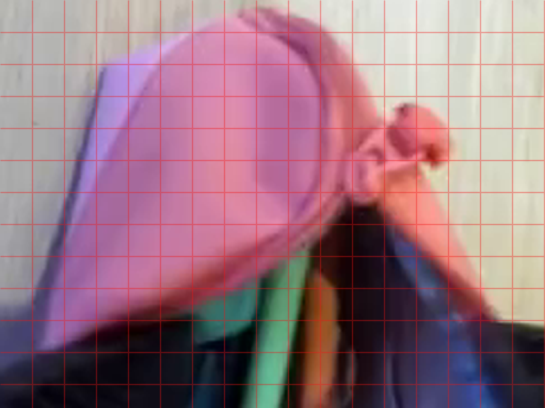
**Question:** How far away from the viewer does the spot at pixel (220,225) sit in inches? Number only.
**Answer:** 8.2

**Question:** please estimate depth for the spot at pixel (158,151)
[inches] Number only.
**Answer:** 8.9

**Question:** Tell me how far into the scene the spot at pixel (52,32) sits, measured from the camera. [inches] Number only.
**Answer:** 9.8

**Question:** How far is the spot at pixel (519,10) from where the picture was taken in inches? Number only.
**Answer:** 13.7

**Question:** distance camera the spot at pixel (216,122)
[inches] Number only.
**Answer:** 8.7

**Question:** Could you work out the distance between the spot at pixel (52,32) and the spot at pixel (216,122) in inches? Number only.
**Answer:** 2.5

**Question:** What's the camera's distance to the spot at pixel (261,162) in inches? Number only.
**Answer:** 8.3

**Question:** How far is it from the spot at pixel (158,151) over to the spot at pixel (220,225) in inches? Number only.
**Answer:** 1.2

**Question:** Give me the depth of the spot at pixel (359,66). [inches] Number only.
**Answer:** 12.0

